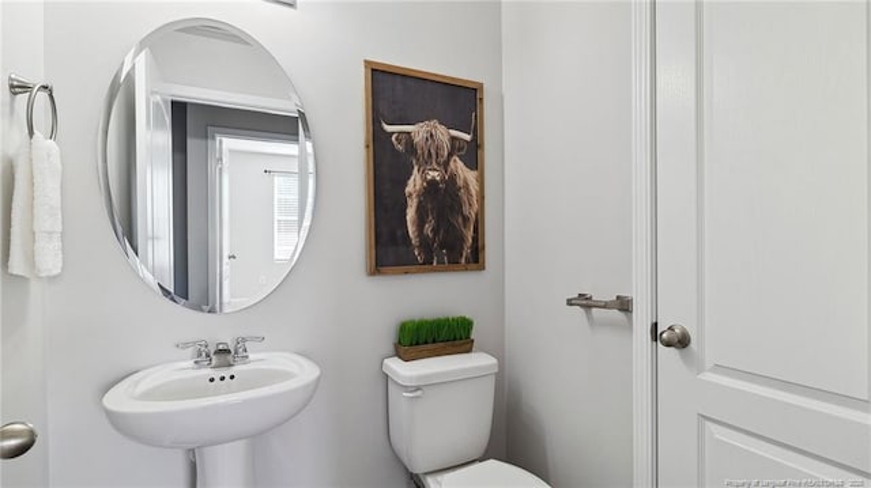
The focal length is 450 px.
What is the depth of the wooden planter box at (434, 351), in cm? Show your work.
Endpoints: (395, 352), (473, 347)
Real size ≈ 30.0 cm
Size in pixels = √((473 - 395)² + (352 - 347)²) = 78 px
Depth = focal length · real size / size in pixels = 450 · 30.0 / 78 = 173.1 cm
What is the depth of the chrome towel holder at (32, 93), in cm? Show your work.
Endpoints: (18, 76), (32, 138)
Real size ≈ 15.1 cm
Size in pixels = √((32 - 18)² + (138 - 76)²) = 64 px
Depth = focal length · real size / size in pixels = 450 · 15.1 / 64 = 106.2 cm
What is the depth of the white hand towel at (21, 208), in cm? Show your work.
Endpoints: (24, 138), (24, 277)
Real size ≈ 32.8 cm
Size in pixels = 277 - 138 = 139 px
Depth = focal length · real size / size in pixels = 450 · 32.8 / 139 = 106.2 cm
